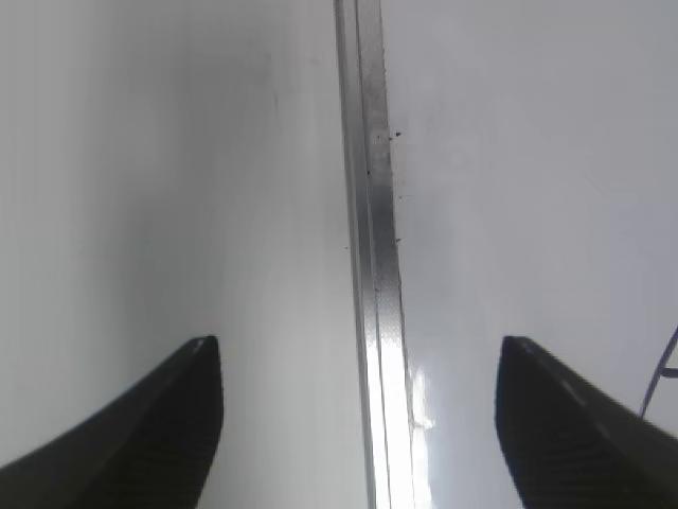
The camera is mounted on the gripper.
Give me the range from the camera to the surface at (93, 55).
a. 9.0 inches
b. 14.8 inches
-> a. 9.0 inches
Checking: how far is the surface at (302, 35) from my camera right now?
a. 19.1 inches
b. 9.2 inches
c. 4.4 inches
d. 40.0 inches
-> b. 9.2 inches
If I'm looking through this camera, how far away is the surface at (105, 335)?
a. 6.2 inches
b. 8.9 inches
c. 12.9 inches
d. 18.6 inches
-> b. 8.9 inches
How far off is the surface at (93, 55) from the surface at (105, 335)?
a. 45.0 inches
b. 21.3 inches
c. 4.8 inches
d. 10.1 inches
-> c. 4.8 inches
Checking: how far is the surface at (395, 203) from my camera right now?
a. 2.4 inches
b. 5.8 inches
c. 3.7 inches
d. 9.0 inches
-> d. 9.0 inches
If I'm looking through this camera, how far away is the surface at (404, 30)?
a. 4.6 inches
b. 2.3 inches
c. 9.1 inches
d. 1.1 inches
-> c. 9.1 inches
